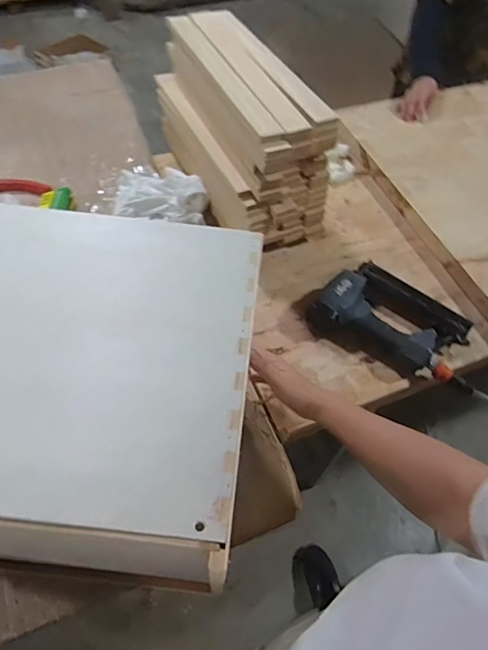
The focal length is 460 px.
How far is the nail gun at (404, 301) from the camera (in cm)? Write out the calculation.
Edges: (318, 296), (457, 379)
Physical span: about 26.8 cm
Apparent span = sqrt((457 - 318)^2 + (379 - 296)^2) = 162 px
Depth = focal length * physical span / apparent span = 460 * 26.8 / 162 = 76.1 cm
